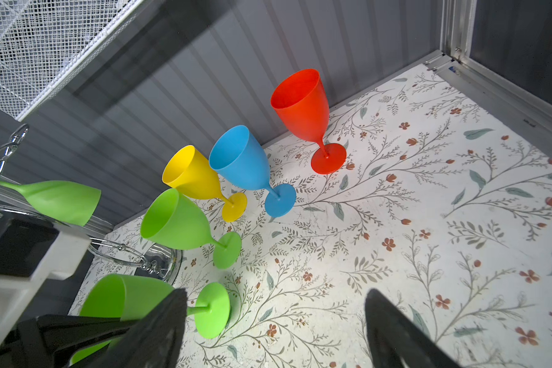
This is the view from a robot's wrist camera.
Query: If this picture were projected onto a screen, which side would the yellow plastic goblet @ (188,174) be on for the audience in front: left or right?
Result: left
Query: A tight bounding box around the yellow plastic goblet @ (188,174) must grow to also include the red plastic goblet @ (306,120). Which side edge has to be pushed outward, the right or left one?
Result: right
